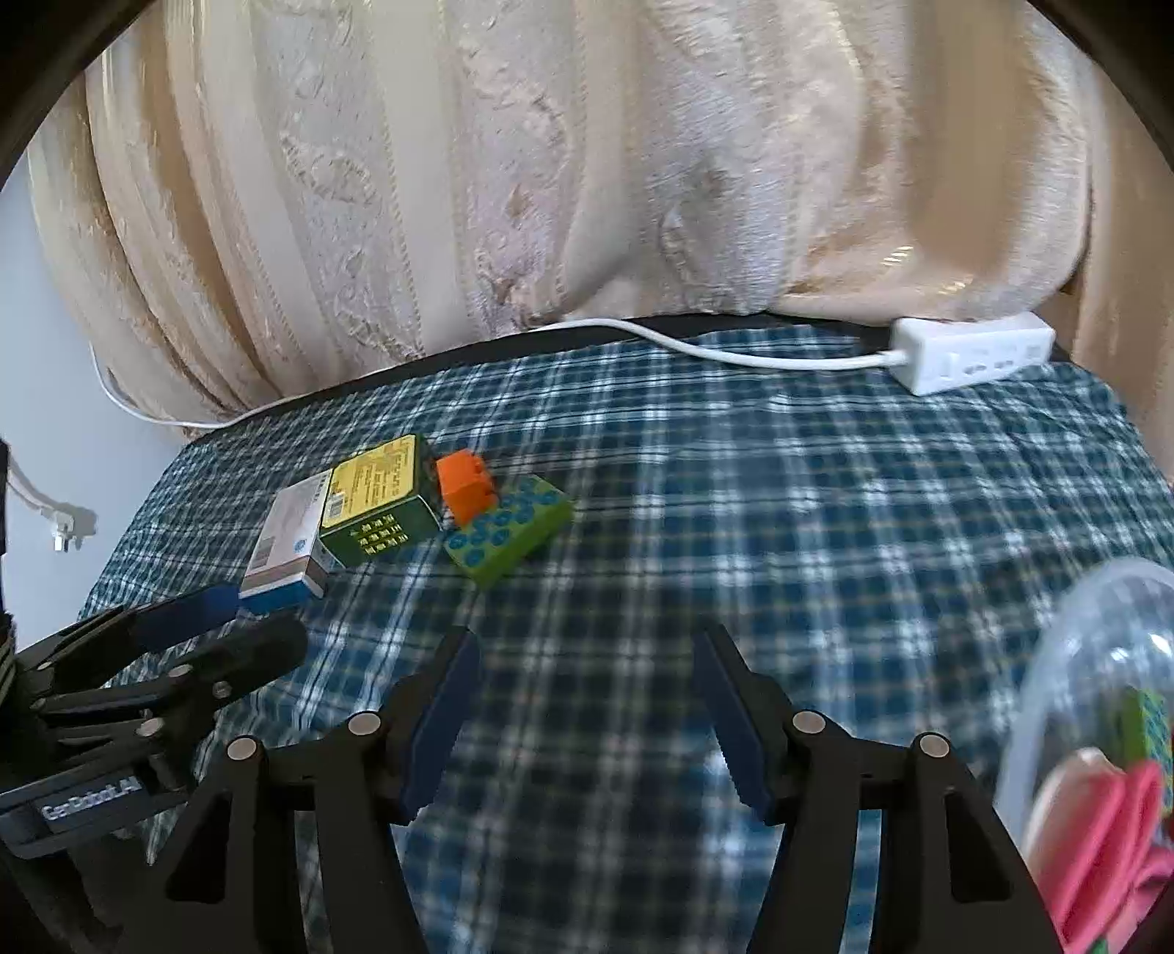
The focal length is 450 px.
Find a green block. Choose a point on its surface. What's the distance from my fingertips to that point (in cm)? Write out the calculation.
Where the fingertips would meet: pixel (594, 641), depth ≈ 12.9 cm
Green block: pixel (532, 508), depth ≈ 21.7 cm
Ahead = object depth − fingertip depth = 21.7 − 12.9 = 8.8 cm
Right of the fingertips ≈ -2.9 cm
Down from the fingertips ≈ -4.0 cm
Total distance = √(ahead² + right² + down²) = √(8.8² + (-2.9)² + (-4.0)²) = 10.1 cm
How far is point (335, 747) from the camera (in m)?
0.07
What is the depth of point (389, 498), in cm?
22.0
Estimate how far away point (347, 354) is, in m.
0.41
